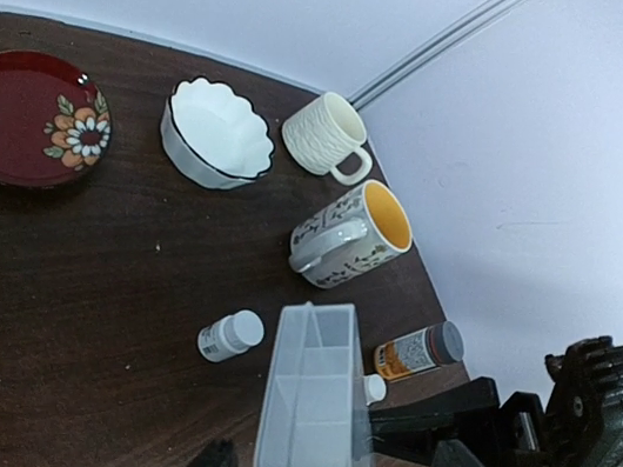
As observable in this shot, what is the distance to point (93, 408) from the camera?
9.28 inches

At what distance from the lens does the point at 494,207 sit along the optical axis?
696mm

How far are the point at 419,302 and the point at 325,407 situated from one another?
59.0 centimetres

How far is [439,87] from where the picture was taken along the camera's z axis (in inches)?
29.66

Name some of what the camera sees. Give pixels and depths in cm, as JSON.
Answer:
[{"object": "red plate", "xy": [28, 117], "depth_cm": 28.2}]

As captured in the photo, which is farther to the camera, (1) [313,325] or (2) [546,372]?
(2) [546,372]

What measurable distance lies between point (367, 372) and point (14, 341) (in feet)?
1.273

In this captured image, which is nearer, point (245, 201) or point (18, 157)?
point (18, 157)

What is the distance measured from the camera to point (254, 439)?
0.317 metres

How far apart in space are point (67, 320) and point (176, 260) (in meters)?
0.120

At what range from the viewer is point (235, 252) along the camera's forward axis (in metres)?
0.408

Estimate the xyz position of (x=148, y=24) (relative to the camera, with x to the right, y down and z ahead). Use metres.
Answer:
(-0.220, -0.282, 0.455)

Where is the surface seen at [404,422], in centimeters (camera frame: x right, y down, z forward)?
(4.3, 8.9, 16.8)

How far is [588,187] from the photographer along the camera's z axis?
581 millimetres

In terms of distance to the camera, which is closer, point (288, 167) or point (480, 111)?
point (288, 167)

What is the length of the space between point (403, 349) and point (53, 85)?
481mm

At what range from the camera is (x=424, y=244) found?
2.575ft

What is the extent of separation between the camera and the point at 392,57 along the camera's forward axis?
0.749 metres
